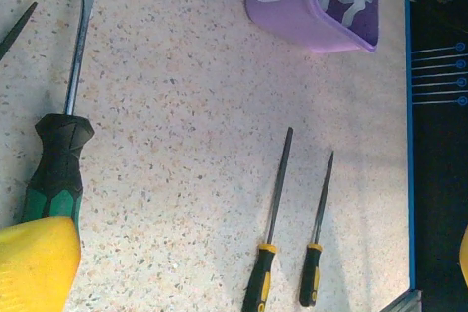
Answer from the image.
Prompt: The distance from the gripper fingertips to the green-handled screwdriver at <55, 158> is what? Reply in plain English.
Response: About 13.5 cm from the green-handled screwdriver at <55, 158>.

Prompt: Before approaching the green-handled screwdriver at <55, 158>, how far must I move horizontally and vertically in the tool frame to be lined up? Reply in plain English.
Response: It's 10.2 cm left and 3.6 cm down.

